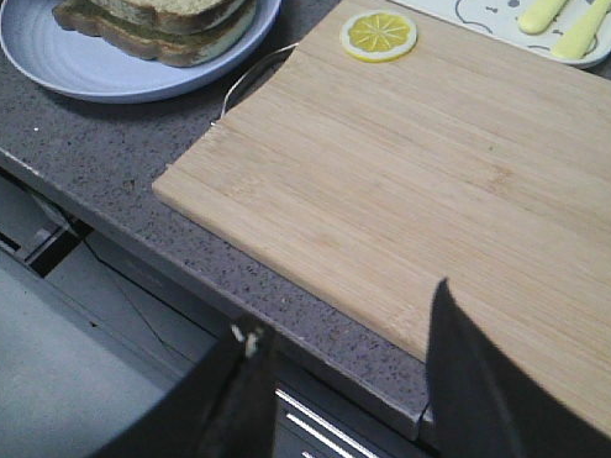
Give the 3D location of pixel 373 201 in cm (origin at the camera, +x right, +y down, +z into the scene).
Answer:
(4.2, -1.7, 37.3)

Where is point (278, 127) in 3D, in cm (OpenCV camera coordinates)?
(-1.9, -6.9, 41.4)

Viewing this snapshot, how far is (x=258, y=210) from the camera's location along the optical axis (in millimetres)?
379

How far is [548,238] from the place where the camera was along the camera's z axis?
34.5cm

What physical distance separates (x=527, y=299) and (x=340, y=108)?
180 millimetres

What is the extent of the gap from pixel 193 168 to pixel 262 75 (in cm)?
10.7

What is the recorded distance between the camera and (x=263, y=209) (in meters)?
0.38

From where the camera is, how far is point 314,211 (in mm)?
374

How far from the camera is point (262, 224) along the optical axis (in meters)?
0.37

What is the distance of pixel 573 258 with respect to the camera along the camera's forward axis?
337mm

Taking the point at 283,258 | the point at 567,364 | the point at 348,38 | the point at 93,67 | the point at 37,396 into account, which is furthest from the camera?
the point at 37,396

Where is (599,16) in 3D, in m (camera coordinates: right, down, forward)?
(0.228, -0.164, 0.455)

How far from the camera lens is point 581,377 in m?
0.30

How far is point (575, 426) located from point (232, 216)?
31.6 centimetres

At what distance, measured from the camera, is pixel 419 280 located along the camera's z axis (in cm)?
34.1

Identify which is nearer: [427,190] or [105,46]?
[427,190]

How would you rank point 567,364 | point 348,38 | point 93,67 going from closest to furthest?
point 567,364 < point 348,38 < point 93,67

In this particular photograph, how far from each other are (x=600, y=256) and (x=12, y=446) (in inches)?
46.47

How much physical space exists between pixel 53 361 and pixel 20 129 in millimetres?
936

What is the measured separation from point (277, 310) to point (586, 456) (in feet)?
0.97

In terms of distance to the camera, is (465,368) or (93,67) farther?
(93,67)

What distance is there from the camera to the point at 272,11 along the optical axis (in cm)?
46.0

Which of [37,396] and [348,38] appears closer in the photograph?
[348,38]
